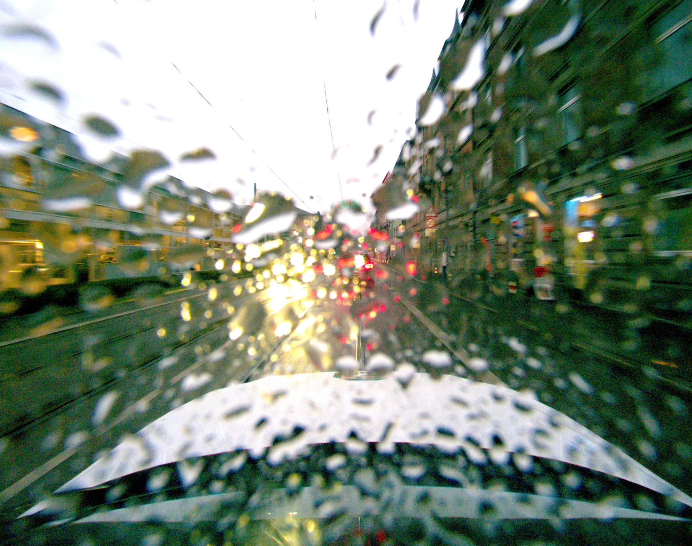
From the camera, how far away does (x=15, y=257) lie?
1574 cm

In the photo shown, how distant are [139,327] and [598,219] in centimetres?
1171

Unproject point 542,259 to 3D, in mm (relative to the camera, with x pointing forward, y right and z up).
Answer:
(11621, 7542, 540)

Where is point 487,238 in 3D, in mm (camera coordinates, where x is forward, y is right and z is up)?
(16253, 7600, 1835)

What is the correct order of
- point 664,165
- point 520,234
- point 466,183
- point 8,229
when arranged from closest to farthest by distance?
1. point 664,165
2. point 520,234
3. point 8,229
4. point 466,183

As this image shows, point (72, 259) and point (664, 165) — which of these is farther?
point (72, 259)

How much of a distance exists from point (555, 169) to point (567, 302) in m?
4.48

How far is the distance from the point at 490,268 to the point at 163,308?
1457 centimetres

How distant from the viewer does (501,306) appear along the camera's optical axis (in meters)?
8.58

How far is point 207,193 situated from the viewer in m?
27.1

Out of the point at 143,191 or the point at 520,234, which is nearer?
the point at 520,234

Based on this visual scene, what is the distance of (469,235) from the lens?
18.0 meters

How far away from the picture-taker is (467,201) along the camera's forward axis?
1672 centimetres

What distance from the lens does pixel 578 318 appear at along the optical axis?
7.21m

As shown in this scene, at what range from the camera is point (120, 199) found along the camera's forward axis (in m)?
17.5

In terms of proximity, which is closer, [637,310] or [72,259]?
[637,310]

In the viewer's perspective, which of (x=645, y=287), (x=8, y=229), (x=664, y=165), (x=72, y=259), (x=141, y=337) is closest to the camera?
(x=141, y=337)

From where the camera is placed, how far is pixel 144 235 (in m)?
20.8

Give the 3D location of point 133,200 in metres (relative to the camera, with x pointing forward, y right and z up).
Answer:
(18.18, -12.34, 4.23)

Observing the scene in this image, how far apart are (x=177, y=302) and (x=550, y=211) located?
12707mm

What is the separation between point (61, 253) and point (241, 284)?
28.3 ft

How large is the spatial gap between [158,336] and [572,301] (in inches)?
434

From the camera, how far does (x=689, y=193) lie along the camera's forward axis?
6.24m
